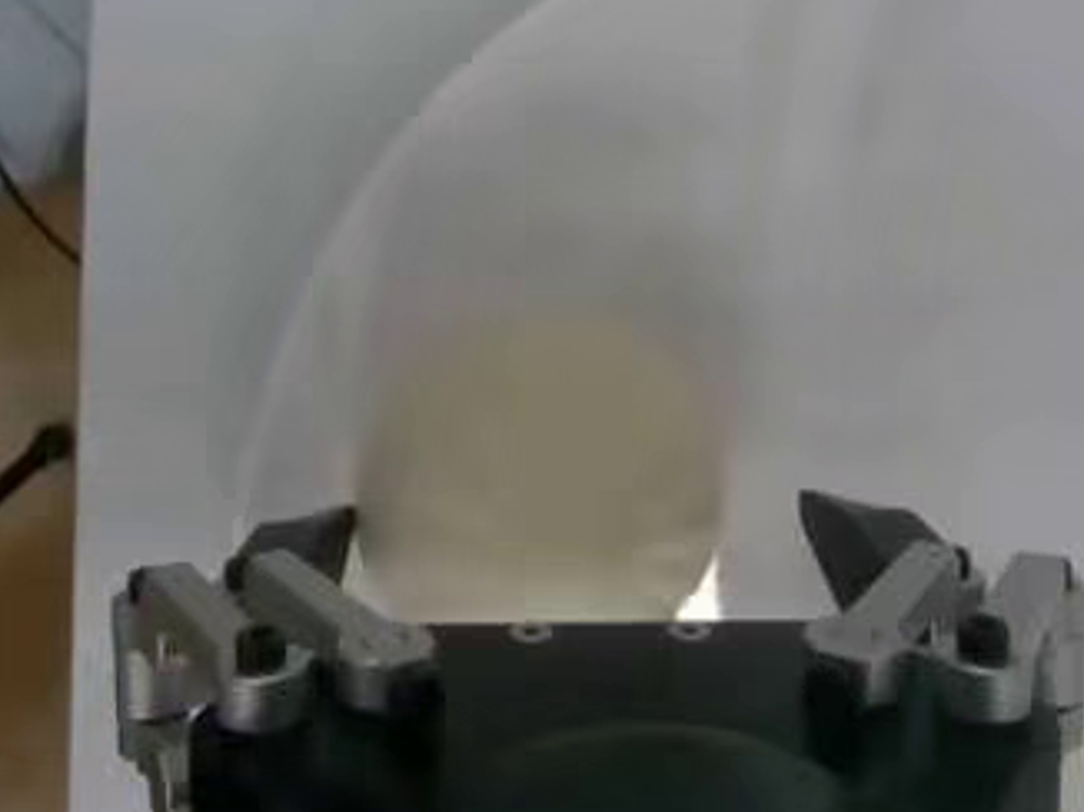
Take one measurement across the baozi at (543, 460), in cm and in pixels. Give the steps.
Real size ≈ 7.9 cm
Opposite edges: (370, 460), (723, 460)
Size in the image = 723 - 370 = 353 px
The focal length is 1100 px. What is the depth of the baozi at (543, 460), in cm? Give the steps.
Distance = focal length * real size / size in the image = 1100 * 7.9 / 353 = 24.6 cm
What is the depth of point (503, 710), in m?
0.148
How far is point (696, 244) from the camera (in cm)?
24.5
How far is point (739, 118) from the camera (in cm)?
24.0
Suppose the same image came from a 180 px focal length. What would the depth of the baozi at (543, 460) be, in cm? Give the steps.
Distance = focal length * real size / size in the image = 180 * 7.9 / 353 = 4.0 cm
